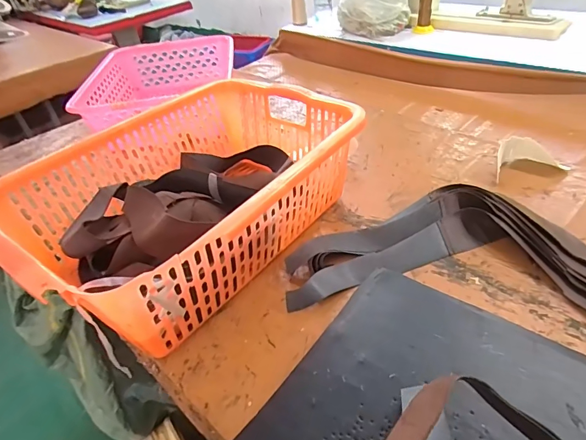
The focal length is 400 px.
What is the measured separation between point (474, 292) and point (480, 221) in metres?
0.123

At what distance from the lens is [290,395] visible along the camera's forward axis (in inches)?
15.60

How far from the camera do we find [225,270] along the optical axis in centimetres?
46.3

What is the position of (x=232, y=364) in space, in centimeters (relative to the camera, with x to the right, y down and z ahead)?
(-6.8, 16.3, 45.3)

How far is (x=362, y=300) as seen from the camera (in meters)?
0.479

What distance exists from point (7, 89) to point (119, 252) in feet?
3.839

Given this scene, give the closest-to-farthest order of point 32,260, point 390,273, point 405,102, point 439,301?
point 32,260 → point 439,301 → point 390,273 → point 405,102

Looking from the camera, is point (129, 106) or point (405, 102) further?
point (405, 102)

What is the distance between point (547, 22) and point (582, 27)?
0.087 meters

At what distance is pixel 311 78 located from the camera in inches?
46.30

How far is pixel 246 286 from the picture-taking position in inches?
21.09

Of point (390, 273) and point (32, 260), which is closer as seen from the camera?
point (32, 260)

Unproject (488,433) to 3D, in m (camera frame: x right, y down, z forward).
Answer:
(0.175, 0.190, 0.342)

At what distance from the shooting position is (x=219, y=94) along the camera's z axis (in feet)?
2.375

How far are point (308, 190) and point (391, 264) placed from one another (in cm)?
15.1

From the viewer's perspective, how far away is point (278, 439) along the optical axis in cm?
36.4

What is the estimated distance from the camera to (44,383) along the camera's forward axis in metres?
1.259

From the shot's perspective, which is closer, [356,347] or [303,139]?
[356,347]

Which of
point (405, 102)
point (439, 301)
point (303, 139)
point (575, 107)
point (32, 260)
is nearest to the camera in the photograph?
point (32, 260)

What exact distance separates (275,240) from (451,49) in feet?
2.816

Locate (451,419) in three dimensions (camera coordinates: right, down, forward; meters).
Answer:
(0.145, 0.182, 0.352)

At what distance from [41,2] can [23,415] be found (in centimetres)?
198.8

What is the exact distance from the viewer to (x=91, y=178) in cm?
61.1
